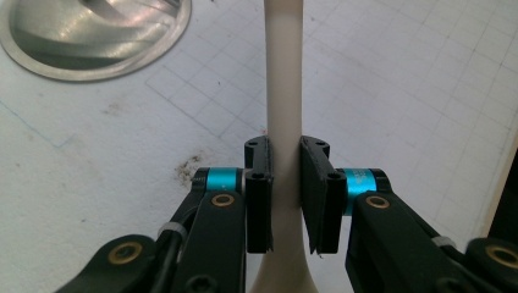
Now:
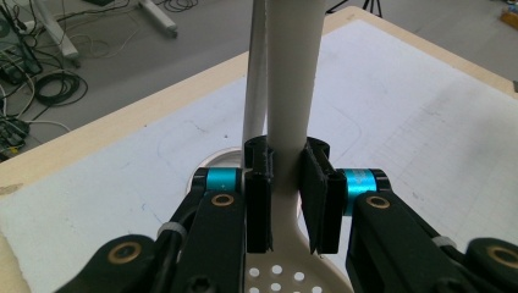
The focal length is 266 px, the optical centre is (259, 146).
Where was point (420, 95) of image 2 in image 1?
out of view
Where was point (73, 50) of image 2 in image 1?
out of view
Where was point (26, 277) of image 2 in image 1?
out of view
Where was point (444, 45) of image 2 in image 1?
out of view
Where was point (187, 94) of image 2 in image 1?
out of view
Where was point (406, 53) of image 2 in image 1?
out of view
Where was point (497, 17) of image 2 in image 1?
out of view
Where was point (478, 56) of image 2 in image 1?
out of view
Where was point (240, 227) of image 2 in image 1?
on the gripper
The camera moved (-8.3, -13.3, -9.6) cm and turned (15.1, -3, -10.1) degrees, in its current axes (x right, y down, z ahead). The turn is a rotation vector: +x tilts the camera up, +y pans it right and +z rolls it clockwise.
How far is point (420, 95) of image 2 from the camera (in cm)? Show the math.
In image 1: out of view, so can't triangulate
Depth: about 50.8 cm
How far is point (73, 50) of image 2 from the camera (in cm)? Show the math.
In image 1: out of view, so can't triangulate
Depth: about 135.2 cm
